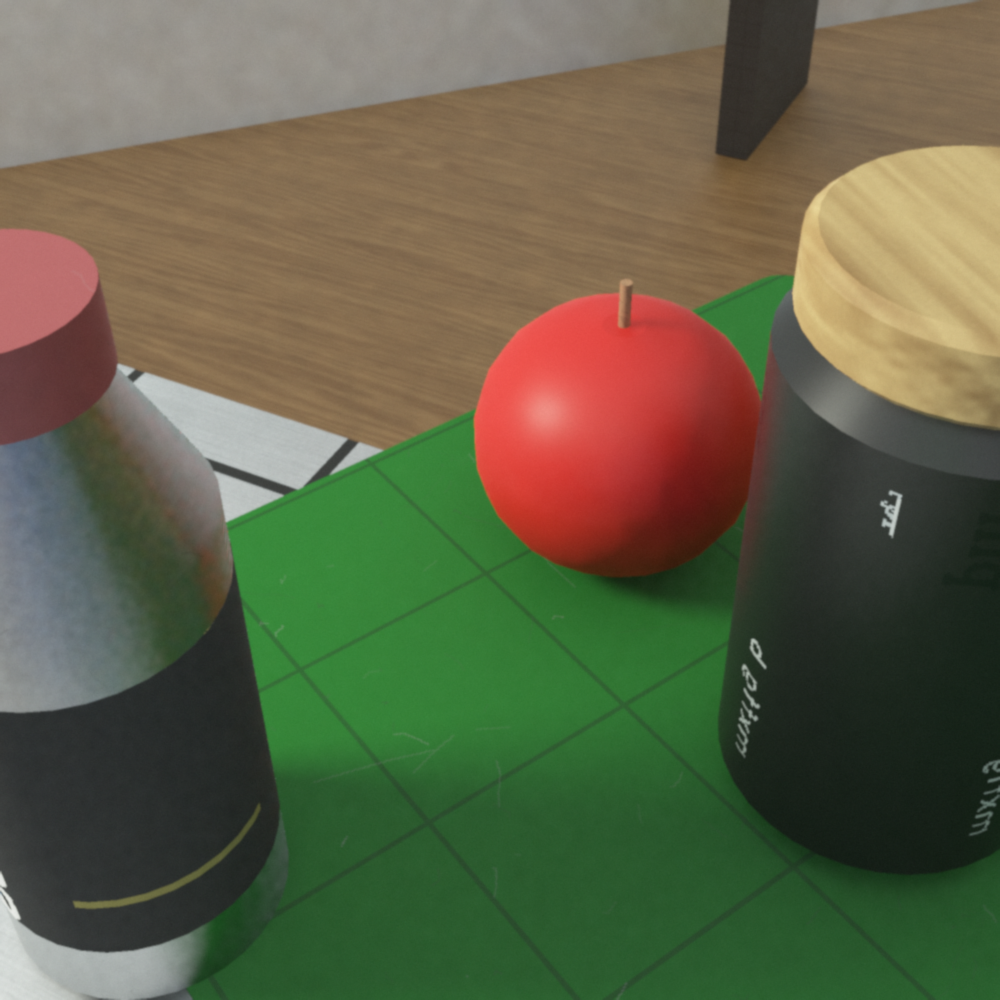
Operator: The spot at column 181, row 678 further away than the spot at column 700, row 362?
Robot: Nope.
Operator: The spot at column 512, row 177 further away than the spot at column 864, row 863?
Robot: Yep.
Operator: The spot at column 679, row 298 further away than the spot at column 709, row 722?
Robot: Yep.
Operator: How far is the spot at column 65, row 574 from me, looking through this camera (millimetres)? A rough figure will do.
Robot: 182 mm.
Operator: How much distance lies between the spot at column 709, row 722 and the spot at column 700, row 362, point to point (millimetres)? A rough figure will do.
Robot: 72 mm.
